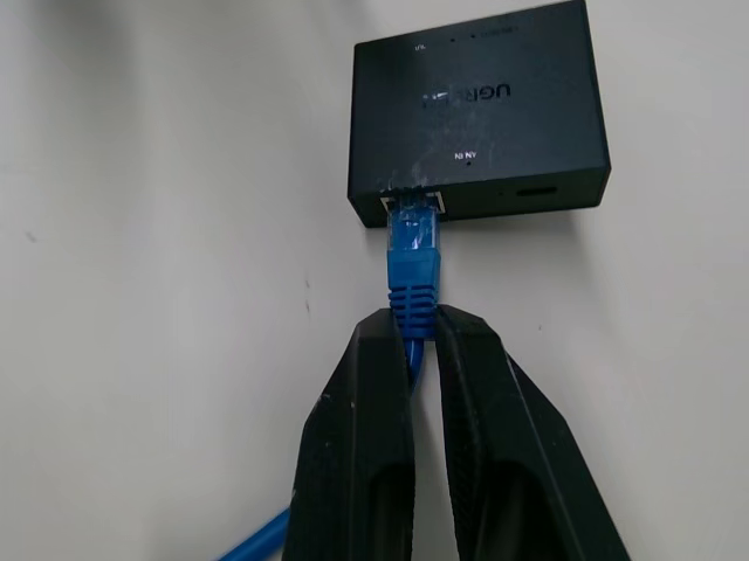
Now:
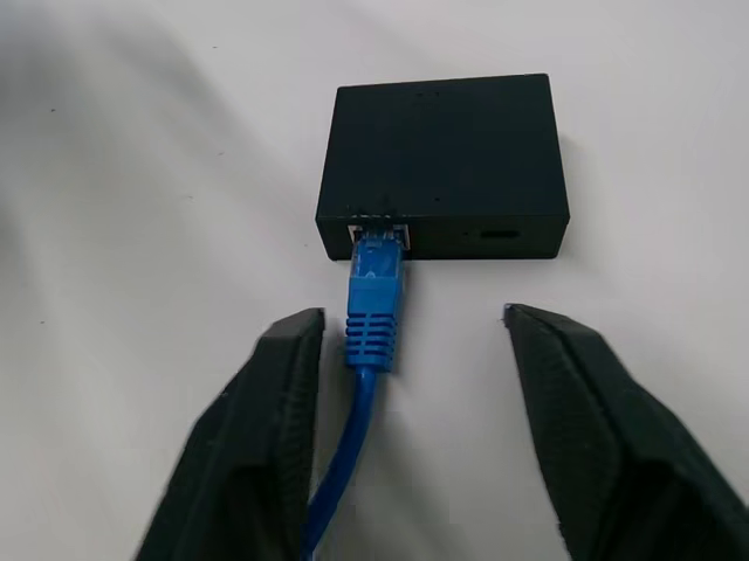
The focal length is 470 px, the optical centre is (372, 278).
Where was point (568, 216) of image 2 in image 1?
moved
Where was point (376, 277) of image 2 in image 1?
moved
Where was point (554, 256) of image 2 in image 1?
moved
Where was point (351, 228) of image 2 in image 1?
moved
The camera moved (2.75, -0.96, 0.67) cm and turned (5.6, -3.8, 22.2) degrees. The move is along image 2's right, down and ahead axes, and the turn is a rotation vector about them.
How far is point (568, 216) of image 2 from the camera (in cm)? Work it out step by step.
Same point in image 1: it moved, so can't triangulate
Estimated depth: about 9.6 cm
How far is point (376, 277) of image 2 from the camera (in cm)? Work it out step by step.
Same point in image 1: it moved, so can't triangulate
Estimated depth: about 10.1 cm
